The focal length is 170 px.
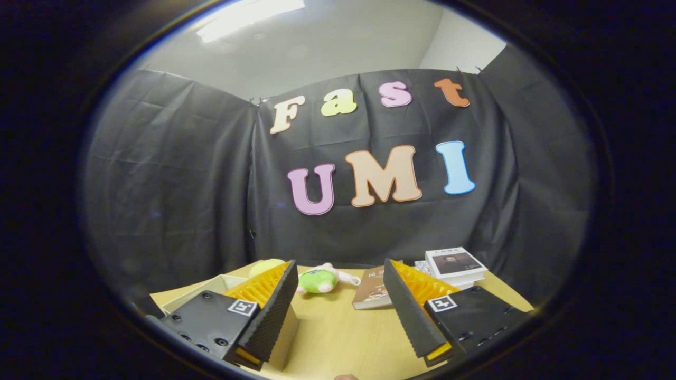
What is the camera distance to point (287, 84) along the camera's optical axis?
1154mm

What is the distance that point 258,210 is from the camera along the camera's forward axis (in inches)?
41.81

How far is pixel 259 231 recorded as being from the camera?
1.048 metres

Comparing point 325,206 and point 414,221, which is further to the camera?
point 325,206

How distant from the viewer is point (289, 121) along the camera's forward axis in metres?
1.095

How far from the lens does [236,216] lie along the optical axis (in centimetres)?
97.4

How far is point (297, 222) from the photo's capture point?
1.042 metres

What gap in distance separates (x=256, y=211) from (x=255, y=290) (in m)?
1.100

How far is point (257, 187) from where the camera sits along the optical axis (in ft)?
3.546

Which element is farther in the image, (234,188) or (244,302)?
(234,188)

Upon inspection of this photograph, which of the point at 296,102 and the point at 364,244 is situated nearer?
the point at 364,244

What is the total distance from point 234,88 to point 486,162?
2.025m

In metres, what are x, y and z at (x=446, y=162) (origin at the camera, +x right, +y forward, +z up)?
(0.554, 0.793, 0.211)

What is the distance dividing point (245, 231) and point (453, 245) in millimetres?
1265

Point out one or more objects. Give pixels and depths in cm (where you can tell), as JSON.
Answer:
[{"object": "wooden table", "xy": [338, 327]}, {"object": "pale box-like container", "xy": [211, 287]}, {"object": "brown book", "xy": [372, 293], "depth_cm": 43.4}]

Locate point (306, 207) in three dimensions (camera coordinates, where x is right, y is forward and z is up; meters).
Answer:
(-0.220, 1.030, -0.072)

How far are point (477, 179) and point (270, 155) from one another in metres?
1.309

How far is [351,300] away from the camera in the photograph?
1.556 feet
